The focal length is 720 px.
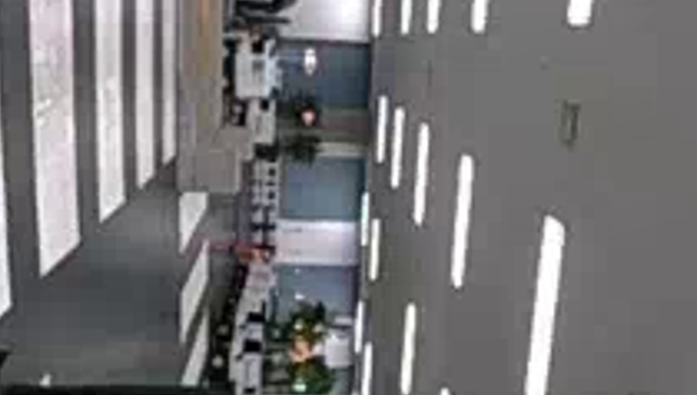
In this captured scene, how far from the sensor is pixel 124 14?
173.57 inches

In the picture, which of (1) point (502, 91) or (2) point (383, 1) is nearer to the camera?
(1) point (502, 91)

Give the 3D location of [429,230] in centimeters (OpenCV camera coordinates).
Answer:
(93.0, 38.1, 820.5)

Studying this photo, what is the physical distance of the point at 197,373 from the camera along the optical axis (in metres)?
8.370

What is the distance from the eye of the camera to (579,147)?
162.41 inches

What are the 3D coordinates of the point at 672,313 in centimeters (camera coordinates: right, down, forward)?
(137.6, 49.5, 302.0)

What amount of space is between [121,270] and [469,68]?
386.7cm

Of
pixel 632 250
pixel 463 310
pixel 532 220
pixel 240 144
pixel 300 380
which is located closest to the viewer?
pixel 632 250

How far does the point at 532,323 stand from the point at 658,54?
212.5 cm

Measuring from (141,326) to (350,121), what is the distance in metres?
7.981

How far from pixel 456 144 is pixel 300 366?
4.909m

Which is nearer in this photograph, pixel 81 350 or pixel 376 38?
pixel 81 350

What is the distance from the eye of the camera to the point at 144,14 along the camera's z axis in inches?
194.90

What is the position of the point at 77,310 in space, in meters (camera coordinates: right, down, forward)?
(-1.396, 0.586, 3.738)

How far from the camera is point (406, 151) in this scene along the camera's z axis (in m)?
10.159

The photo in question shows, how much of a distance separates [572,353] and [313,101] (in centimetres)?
920.3

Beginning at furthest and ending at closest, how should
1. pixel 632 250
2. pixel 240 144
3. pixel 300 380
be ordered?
pixel 300 380
pixel 240 144
pixel 632 250

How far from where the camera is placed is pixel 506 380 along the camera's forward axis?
528.6cm

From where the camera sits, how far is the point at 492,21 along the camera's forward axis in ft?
20.178

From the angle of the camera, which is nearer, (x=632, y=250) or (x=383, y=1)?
(x=632, y=250)

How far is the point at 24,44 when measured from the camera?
286.9 centimetres

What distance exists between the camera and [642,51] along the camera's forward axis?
338.3 centimetres

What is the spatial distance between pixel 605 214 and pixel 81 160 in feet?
8.874
